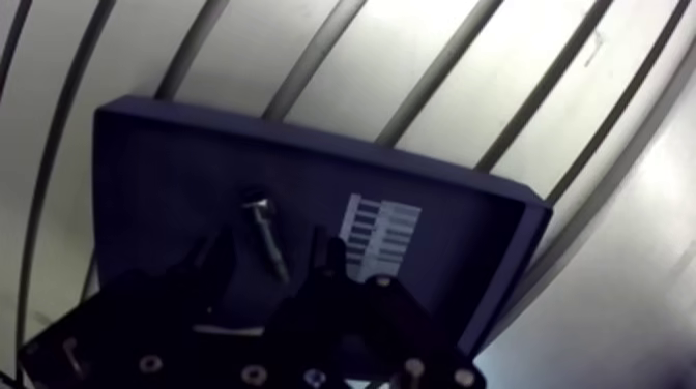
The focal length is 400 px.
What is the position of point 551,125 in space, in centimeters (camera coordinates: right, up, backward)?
(10.8, 4.2, -18.4)

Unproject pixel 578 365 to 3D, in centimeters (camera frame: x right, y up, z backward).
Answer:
(18.5, -12.7, -25.4)

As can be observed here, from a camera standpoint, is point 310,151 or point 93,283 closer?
point 310,151

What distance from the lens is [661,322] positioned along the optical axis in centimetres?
24.8

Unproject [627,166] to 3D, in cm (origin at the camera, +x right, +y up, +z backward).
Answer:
(16.8, 2.3, -19.1)

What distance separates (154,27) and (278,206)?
10.3 centimetres

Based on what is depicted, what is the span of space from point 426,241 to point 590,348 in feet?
0.588

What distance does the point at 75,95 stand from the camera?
160 millimetres

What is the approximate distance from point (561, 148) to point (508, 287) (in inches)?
3.15

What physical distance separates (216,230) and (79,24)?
12.7 centimetres

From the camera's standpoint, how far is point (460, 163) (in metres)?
0.190

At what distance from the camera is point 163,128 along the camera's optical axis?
166mm

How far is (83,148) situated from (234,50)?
95 millimetres

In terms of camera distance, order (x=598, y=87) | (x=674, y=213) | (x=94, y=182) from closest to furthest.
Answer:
(x=94, y=182), (x=598, y=87), (x=674, y=213)

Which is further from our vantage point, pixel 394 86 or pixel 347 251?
pixel 347 251

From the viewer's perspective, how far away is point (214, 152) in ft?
0.569

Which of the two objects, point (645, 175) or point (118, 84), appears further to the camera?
point (645, 175)

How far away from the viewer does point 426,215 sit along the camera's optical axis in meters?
0.194

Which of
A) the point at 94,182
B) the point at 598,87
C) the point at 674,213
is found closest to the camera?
the point at 94,182

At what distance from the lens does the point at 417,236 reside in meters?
0.198

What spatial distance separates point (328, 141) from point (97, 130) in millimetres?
99

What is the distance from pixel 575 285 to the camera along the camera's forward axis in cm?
21.6

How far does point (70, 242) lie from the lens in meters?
0.194
